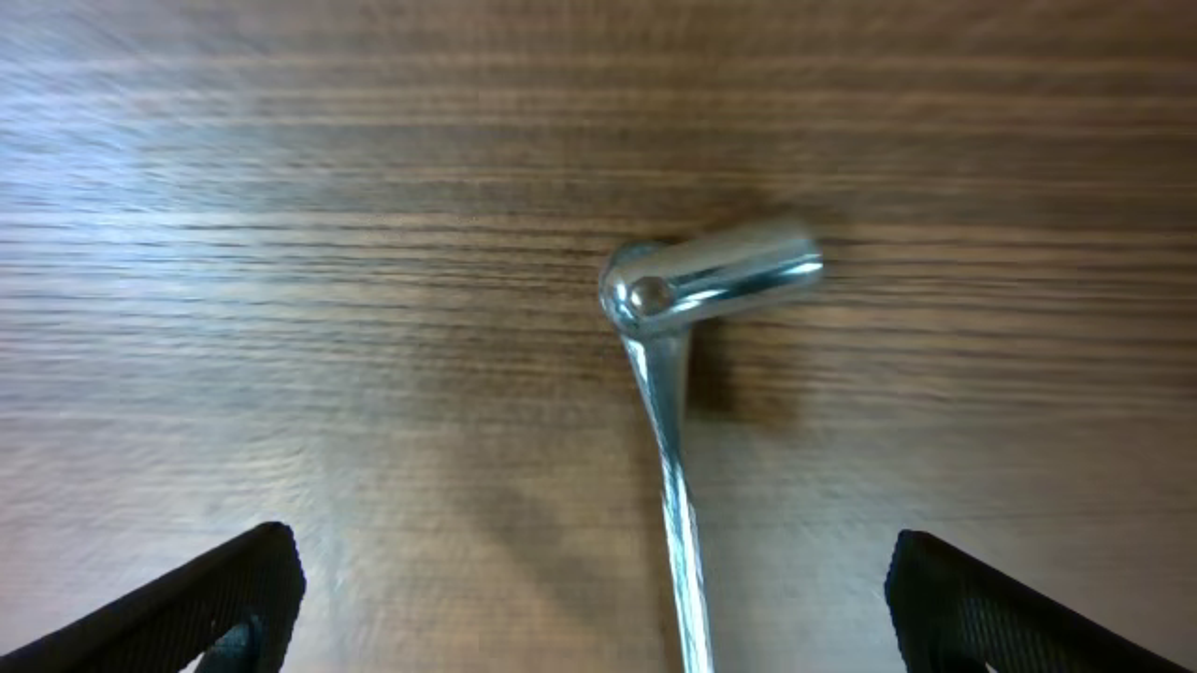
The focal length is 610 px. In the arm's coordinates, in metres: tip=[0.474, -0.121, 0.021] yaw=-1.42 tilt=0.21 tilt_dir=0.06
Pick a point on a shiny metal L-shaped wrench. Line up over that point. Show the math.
Shiny metal L-shaped wrench: at (737, 270)
Where the gripper would land: (590, 479)
Offset right in the picture ≈ 0.025 m
Offset up in the picture ≈ 0.043 m
Picture right, in the arm's axes = (cos(yaw), sin(yaw)) = (cos(-1.42), sin(-1.42)) = (0.150, -0.989)
Picture up, in the arm's axes = (-sin(yaw), cos(yaw)) = (0.989, 0.150)
Move = offset right · picture right + offset up · picture up = 0.025 · (0.150, -0.989) + 0.043 · (0.989, 0.150) = (0.046, -0.018) m
Goal = tip + move = (0.474, -0.121) + (0.046, -0.018) = (0.520, -0.139) m
Length of the move = √(0.046² + (-0.018)²) = 0.049 m
Lined up to begin with (within 0.02 m)? 0.049 ≥ 0.02, so no
